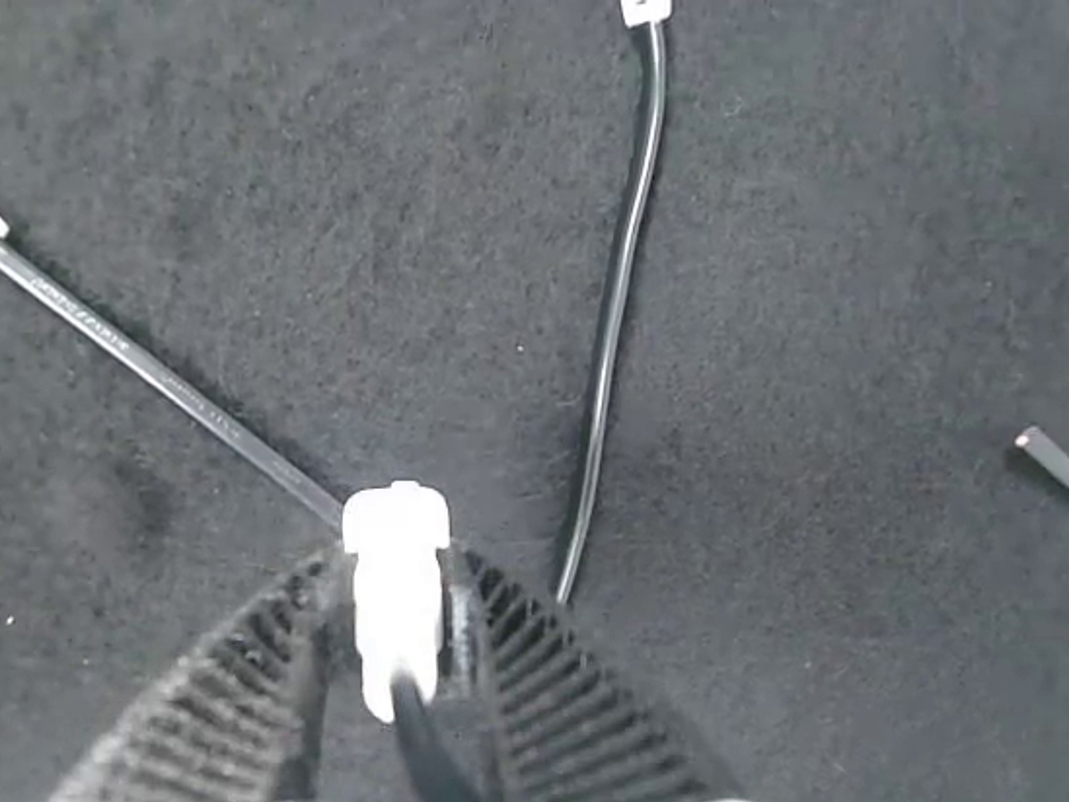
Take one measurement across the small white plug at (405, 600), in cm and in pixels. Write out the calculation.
Actual size ~ 1.1 cm
Edges: (355, 606), (440, 597)
Size in the image = sqrt((440 - 355)**2 + (606 - 597)**2) = 85 px
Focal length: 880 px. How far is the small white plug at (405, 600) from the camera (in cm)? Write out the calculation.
Depth = focal length * actual size / size in the image = 880 * 1.1 / 85 = 11.4 cm
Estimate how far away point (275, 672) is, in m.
0.10
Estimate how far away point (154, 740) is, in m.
0.09
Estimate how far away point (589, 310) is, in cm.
17.0
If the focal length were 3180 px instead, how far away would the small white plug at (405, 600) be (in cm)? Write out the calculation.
Depth = focal length * actual size / size in the image = 3180 * 1.1 / 85 = 41.2 cm
